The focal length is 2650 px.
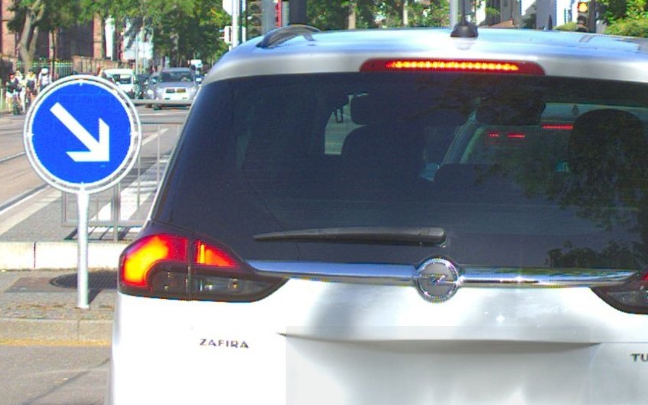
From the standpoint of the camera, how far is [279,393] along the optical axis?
248 inches

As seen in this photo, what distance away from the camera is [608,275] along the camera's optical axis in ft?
20.6

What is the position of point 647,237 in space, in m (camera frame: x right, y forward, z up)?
(0.76, 6.21, -0.08)

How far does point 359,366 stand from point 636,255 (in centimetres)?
72

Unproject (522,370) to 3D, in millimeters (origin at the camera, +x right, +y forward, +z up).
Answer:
(472, 6299, -396)

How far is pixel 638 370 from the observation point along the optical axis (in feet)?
20.5

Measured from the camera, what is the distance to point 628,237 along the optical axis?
6.21m

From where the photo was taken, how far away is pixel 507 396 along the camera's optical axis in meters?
6.26

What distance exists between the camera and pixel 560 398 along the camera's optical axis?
20.7ft

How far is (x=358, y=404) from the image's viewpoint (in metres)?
6.39

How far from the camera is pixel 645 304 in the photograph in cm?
620

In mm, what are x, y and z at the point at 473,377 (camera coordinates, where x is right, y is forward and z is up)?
(355, 6309, -413)

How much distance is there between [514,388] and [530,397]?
5cm

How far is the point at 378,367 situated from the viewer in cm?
640
